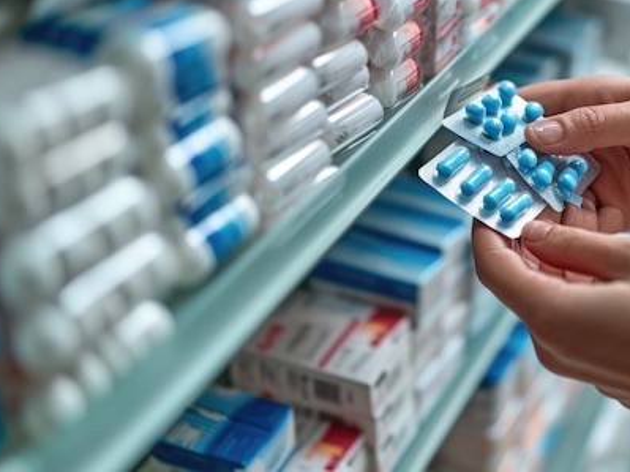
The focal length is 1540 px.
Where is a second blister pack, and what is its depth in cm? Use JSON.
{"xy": [483, 187], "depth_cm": 85.4}
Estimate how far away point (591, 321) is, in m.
0.785
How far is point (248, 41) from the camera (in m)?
0.687
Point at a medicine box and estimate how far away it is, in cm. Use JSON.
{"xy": [327, 355], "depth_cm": 91.8}
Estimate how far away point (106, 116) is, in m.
0.624
